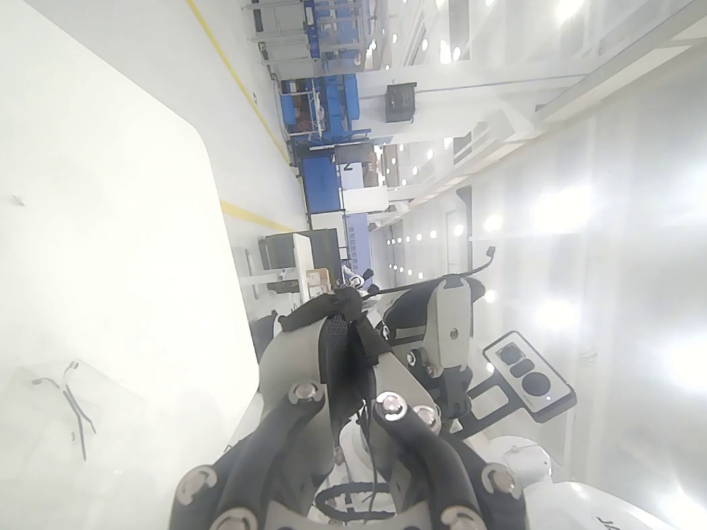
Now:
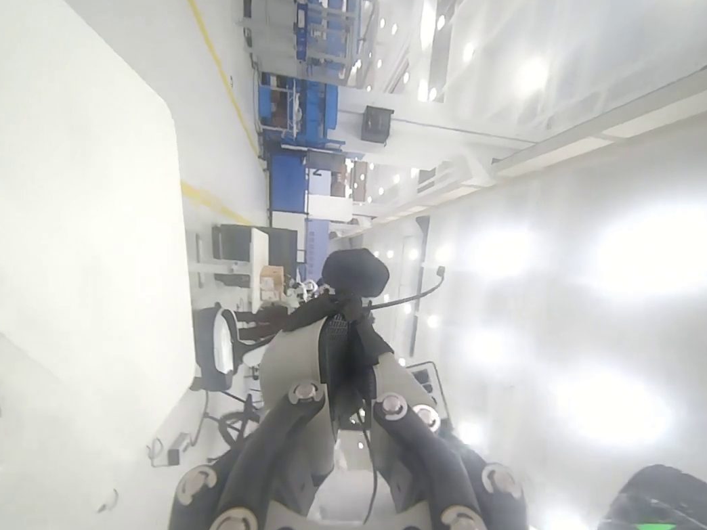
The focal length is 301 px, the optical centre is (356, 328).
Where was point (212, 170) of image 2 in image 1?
[250, 187]
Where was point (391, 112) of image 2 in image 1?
[413, 85]
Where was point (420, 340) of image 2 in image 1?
[478, 319]
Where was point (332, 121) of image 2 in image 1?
[354, 111]
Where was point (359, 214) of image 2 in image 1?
[396, 199]
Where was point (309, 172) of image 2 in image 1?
[340, 168]
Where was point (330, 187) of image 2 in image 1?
[363, 179]
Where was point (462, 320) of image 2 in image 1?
[523, 291]
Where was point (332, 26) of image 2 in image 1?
[340, 14]
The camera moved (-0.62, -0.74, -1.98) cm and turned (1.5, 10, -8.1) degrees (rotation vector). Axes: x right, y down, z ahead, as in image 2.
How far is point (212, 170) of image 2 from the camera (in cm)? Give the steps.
In image 1: (250, 187)
Lens distortion: small
Corrected for the turn = (250, 187) rotated by (-1.5, -10, 8.1) degrees = (211, 168)
Shift in y = 168 - 170 = -2 px, too small to triangulate
Depth ≈ 291.0 cm
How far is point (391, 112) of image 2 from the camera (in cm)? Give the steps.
In image 1: (413, 85)
Lens distortion: small
Corrected for the turn = (413, 85) rotated by (-1.5, -10, 8.1) degrees = (391, 110)
Shift in y = 110 - 112 = -2 px, too small to triangulate
Depth ≈ 507.4 cm
